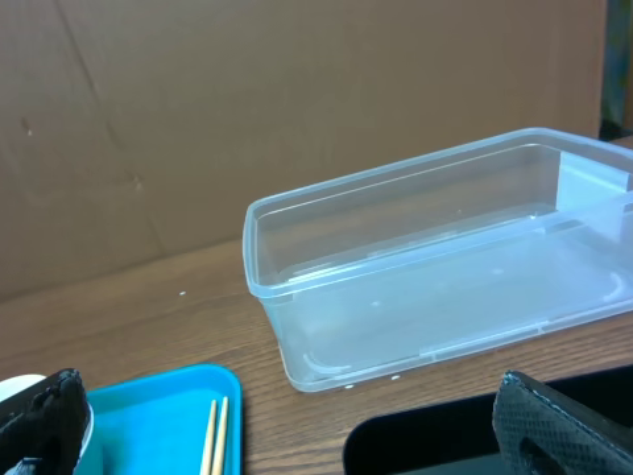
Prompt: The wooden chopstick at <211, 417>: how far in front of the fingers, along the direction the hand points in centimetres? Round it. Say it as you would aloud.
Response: Seventeen centimetres.

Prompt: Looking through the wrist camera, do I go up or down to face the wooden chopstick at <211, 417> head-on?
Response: Down.

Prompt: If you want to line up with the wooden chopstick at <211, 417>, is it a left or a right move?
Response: Left.

